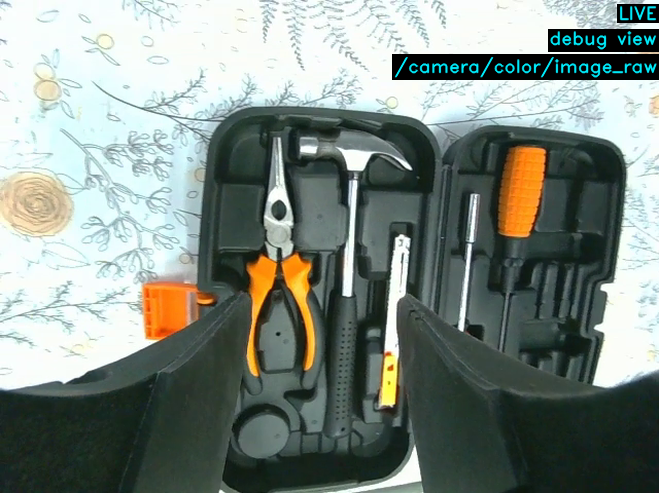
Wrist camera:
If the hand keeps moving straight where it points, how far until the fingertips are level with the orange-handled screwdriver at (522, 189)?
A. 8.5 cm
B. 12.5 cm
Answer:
B
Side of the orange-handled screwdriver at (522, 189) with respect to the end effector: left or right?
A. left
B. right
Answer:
B
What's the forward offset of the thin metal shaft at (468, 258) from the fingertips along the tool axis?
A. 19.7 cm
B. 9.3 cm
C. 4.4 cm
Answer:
B
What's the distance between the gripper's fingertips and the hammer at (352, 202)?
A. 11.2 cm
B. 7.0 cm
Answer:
A
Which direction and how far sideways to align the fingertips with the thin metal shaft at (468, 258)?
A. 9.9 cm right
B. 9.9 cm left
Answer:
A
